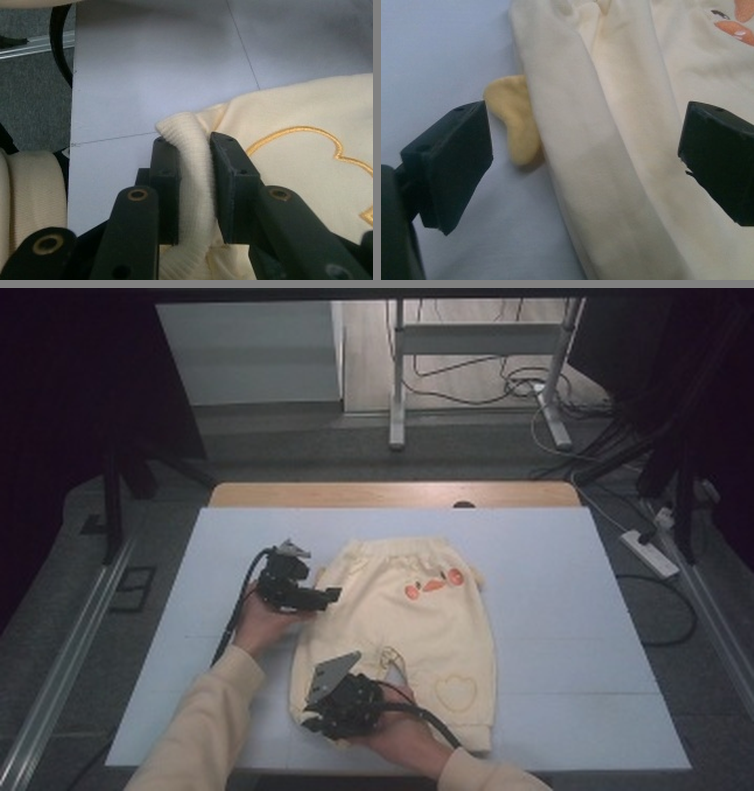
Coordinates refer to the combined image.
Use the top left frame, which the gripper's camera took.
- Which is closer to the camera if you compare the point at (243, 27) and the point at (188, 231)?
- Pretty sure it's the point at (188, 231).
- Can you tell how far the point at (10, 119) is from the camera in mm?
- Its depth is about 854 mm.
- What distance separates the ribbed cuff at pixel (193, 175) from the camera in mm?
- Looks like 86 mm.
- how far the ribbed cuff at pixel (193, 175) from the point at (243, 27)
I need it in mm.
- Somewhere around 124 mm.
